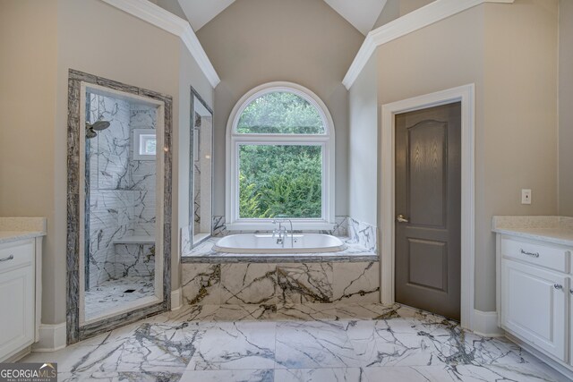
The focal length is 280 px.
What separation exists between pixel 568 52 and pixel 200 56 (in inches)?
134

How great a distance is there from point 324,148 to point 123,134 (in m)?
2.75

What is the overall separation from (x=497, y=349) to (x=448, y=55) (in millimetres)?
2375

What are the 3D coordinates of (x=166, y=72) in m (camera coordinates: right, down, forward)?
(-1.12, -1.11, 2.64)

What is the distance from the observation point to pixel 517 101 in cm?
230

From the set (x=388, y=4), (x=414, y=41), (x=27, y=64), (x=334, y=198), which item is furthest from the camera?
(x=334, y=198)

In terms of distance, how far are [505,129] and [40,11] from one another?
3636mm

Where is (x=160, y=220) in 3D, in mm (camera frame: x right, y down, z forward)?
(-1166, 274, 2623)

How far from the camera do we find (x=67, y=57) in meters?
2.09

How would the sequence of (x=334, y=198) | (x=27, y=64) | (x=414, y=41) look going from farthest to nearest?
(x=334, y=198), (x=414, y=41), (x=27, y=64)

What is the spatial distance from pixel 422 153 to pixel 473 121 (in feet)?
1.60

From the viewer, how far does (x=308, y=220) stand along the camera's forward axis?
4000 mm

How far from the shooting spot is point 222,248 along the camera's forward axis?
118 inches

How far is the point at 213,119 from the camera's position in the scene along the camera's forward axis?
3.92 metres

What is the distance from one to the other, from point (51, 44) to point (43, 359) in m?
2.20

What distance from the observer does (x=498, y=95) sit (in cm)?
229

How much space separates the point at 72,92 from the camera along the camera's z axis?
2115mm

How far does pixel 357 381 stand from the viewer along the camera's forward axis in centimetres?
172

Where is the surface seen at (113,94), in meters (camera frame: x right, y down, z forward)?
(-1.43, -0.80, 2.34)

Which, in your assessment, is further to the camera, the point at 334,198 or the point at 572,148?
the point at 334,198

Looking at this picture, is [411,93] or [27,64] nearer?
[27,64]

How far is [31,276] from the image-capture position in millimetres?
1955
